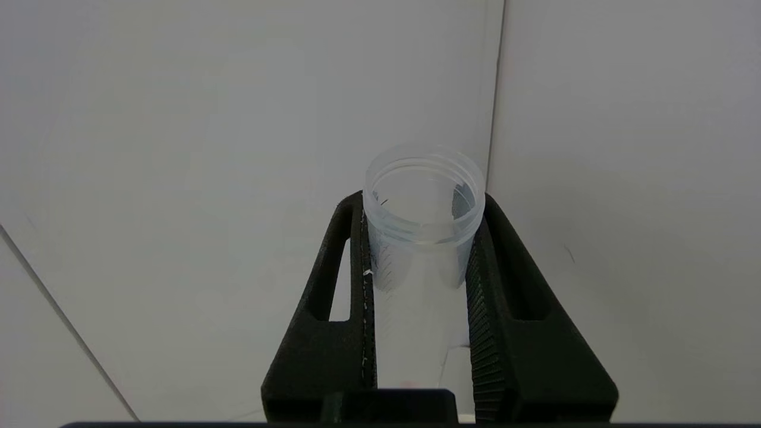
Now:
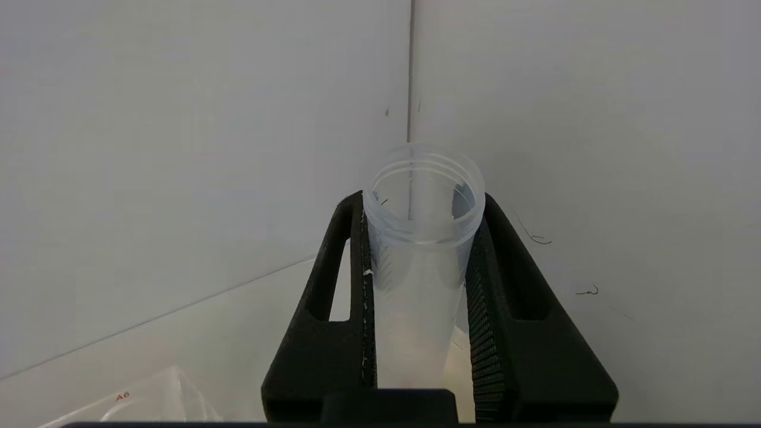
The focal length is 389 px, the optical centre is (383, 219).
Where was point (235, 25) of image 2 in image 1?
hidden
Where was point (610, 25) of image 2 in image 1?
[578, 291]
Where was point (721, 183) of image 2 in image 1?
[627, 377]
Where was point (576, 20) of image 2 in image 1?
[565, 281]
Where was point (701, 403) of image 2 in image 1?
out of view
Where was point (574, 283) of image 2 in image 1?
hidden
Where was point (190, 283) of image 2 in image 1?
hidden
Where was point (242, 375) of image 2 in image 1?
out of view
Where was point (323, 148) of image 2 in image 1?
hidden
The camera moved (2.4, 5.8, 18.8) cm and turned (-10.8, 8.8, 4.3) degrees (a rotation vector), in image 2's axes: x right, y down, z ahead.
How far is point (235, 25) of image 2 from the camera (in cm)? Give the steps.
Match in image 1: hidden, so can't triangulate
Estimated depth ≈ 20.3 cm
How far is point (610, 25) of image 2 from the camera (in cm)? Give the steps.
Match in image 1: (578, 291)
Lens distortion: small
With the camera's turn undone = (578, 291) rotated by (10.8, -8.8, -4.3) degrees = (508, 203)
Shift in y = 203 - 25 = 178 px
Pixels from centre = 203 - 219 = -16 px
Depth = (focal length · move down - pixels from centre · move ahead) / shift = (389 · 5.8 - (-16) · 18.8) / 178 = (2256.2 - (-300.8)) / 178 = 2557 / 178 = 14.4 cm
